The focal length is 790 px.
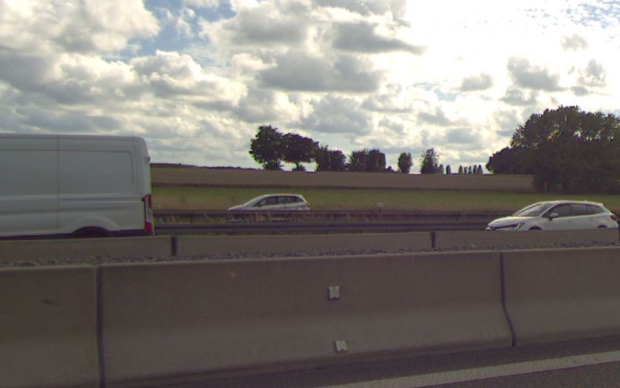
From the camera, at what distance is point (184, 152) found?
1501 cm

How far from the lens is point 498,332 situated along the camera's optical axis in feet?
22.9

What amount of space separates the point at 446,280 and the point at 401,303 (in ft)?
1.58

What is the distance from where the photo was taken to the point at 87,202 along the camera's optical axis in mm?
14327

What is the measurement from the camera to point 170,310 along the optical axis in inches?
239

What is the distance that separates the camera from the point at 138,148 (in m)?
14.7

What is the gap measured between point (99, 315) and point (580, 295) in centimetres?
446

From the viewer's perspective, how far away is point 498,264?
7198mm

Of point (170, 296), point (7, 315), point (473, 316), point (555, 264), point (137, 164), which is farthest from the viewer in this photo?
point (137, 164)

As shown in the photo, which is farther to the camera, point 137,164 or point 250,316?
point 137,164

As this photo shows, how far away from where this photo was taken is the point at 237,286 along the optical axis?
628 cm

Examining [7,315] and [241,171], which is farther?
[241,171]

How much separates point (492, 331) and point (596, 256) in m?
1.55

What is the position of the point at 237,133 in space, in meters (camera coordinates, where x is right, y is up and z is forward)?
(-1.34, 1.11, 15.46)

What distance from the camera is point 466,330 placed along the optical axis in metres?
6.88

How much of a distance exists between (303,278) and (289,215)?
21662 mm

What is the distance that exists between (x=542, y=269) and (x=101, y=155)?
9.25m

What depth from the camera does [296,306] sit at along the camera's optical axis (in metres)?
6.44

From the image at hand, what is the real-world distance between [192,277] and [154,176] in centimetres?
888

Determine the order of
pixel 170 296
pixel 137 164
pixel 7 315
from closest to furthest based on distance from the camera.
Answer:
pixel 7 315 < pixel 170 296 < pixel 137 164

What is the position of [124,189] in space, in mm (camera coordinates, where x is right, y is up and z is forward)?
(-3205, 83, 14563)

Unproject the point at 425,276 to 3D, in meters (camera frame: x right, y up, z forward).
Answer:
(1.02, -0.69, 6.87)

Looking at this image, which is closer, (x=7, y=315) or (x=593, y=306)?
(x=7, y=315)
